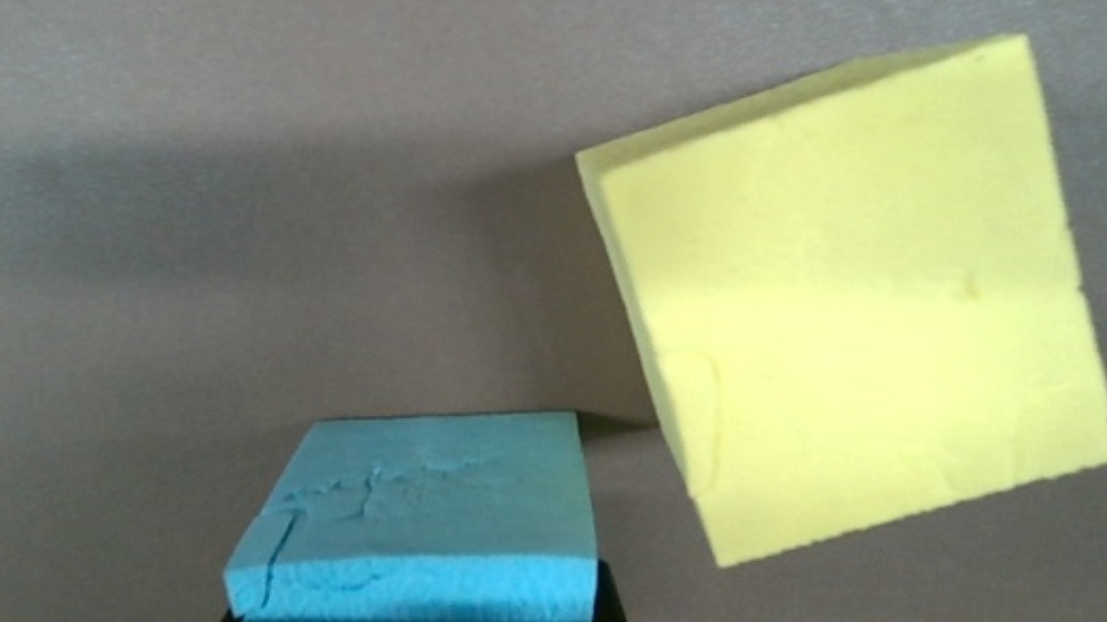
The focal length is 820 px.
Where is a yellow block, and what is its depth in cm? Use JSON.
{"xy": [842, 249], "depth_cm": 11.3}
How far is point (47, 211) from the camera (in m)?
0.18
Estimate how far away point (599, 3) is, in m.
0.16
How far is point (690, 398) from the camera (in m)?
0.12
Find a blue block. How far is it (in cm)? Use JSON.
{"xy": [412, 567], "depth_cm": 12.3}
